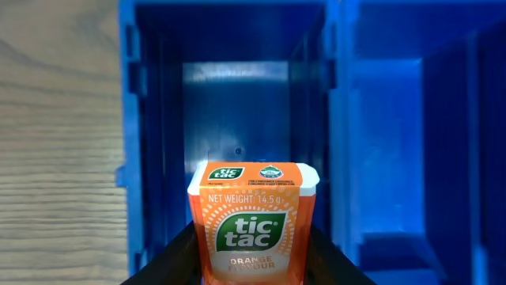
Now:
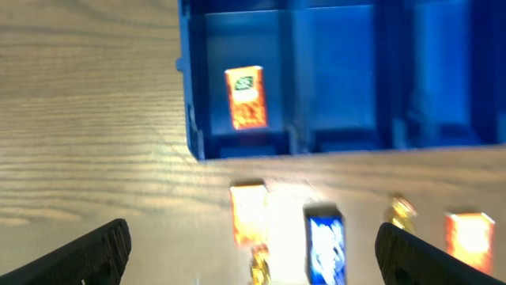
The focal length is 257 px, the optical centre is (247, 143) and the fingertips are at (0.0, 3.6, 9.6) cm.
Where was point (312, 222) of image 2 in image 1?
out of view
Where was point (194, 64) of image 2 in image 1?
[149, 176]
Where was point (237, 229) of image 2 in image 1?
out of view
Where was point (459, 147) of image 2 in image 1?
out of view
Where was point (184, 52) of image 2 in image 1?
[131, 157]
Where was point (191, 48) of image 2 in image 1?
[145, 148]
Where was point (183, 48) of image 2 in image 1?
[129, 150]
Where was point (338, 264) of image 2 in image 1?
out of view
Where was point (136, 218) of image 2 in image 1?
out of view
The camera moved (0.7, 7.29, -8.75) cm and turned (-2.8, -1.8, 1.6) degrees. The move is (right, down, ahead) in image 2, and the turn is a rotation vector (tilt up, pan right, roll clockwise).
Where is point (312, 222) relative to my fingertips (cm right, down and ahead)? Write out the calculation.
In image 1: out of view, so can't triangulate
Estimated depth: about 27.0 cm
Right of the camera = (x - centre x) * depth / focal length = (312 - 247) * 27.0 / 257 = 6.8 cm
Down from the camera = (y - centre y) * depth / focal length = (222 - 143) * 27.0 / 257 = 8.3 cm
From the fingertips = (right, down, depth) - fingertips = (6.8, 8.3, 27.0) - (0.0, 3.6, 9.6) = (6.8, 4.7, 17.4) cm
Would the fingertips close on that exact spot? no
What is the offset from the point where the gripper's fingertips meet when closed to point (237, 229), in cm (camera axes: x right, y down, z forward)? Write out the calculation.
In image 1: out of view, so can't triangulate
Estimated depth: about 28.4 cm
Right of the camera = (x - centre x) * depth / focal length = (237 - 247) * 28.4 / 257 = -1.1 cm
Down from the camera = (y - centre y) * depth / focal length = (229 - 143) * 28.4 / 257 = 9.5 cm
From the fingertips = (right, down, depth) - fingertips = (-1.1, 9.5, 28.4) - (0.0, 3.6, 9.6) = (-1.1, 5.9, 18.8) cm
Would the fingertips close on that exact spot? no
